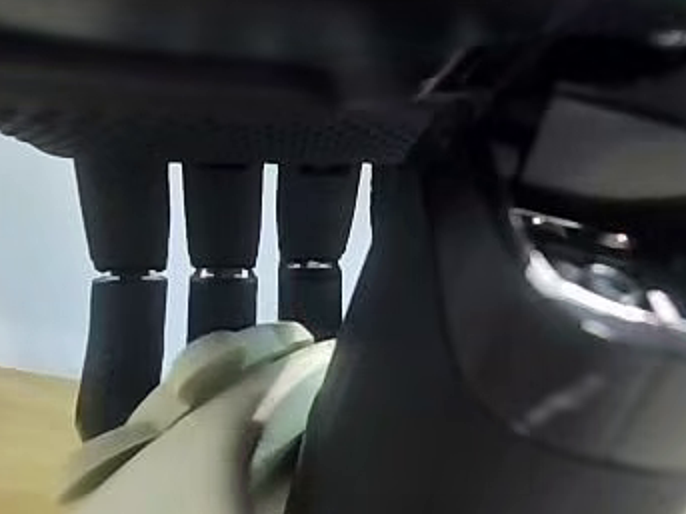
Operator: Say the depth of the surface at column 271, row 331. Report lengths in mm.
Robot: 115 millimetres
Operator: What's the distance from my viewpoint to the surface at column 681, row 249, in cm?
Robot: 6.6 centimetres
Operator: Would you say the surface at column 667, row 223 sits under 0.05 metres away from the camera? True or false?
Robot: False
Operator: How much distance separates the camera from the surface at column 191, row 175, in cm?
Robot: 12.5 centimetres
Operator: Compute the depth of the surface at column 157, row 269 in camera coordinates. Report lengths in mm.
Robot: 139 millimetres
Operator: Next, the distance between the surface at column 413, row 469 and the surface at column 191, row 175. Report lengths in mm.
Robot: 80 millimetres
